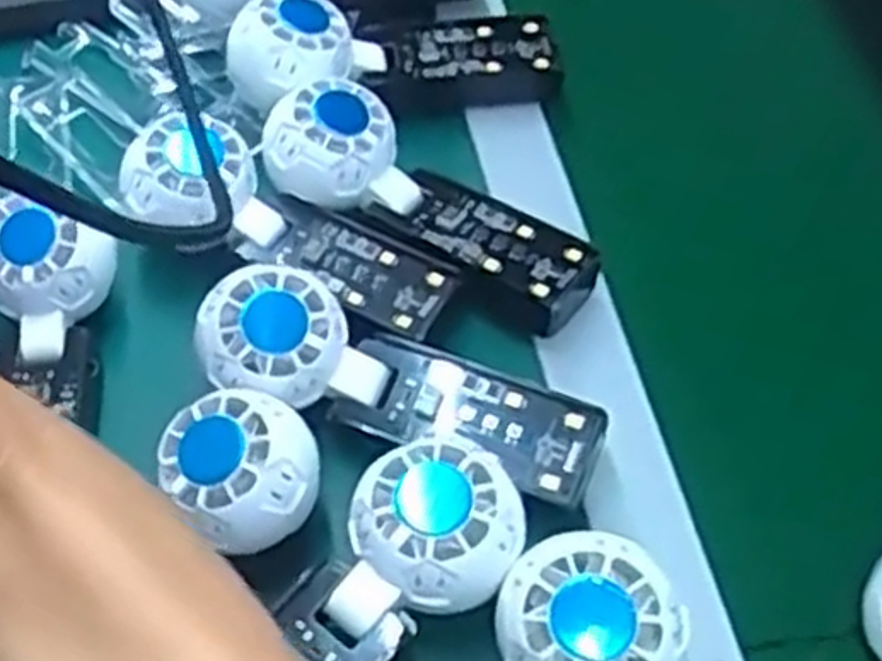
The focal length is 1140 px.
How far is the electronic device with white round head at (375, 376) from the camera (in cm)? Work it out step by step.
Endpoints: (199, 307), (600, 450)
Actual span ≈ 17.2 cm
Span in pixels = √((600 - 199)² + (450 - 307)²) = 426 px
Depth = focal length · actual span / span in pixels = 1140 · 17.2 / 426 = 46.0 cm
